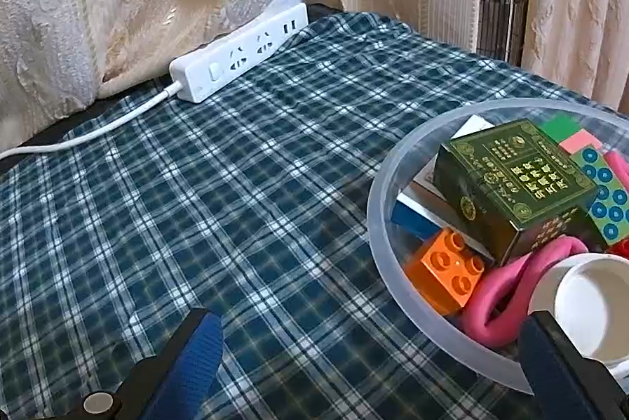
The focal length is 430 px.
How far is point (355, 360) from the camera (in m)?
0.200
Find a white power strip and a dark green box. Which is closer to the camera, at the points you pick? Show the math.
White power strip: at (200, 72), depth ≈ 39.0 cm
Dark green box: at (520, 192), depth ≈ 19.9 cm
Comparison: 19.9 < 39.0
Answer: dark green box
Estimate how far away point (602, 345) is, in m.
0.157
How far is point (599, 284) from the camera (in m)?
0.172
